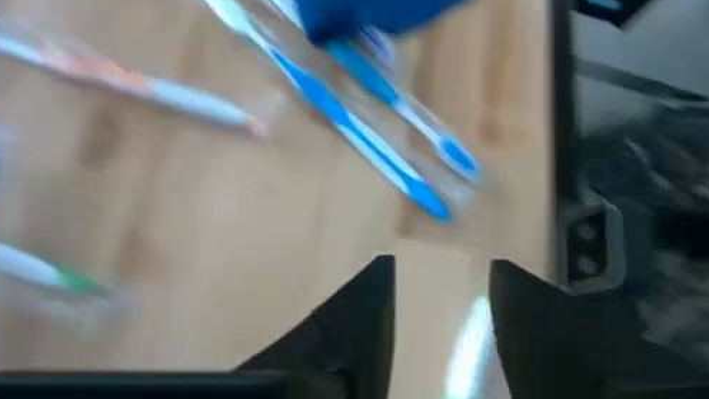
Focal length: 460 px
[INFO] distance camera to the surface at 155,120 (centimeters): 25.2
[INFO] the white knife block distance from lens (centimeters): White knife block not found.
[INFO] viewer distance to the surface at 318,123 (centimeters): 27.0
